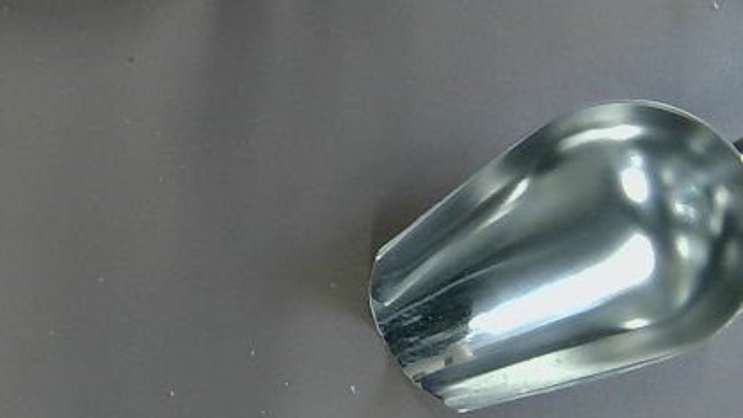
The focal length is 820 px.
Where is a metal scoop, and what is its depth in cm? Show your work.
Pixel: (599, 248)
Edges: (582, 109), (648, 362)
Size in the image = sqrt((648 - 582)**2 + (362 - 109)**2) = 261 px
True size ~ 9.8 cm
Depth = focal length * true size / size in the image = 820 * 9.8 / 261 = 30.8 cm
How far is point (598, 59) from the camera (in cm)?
35.4
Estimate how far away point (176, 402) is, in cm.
34.3
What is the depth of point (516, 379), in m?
0.320
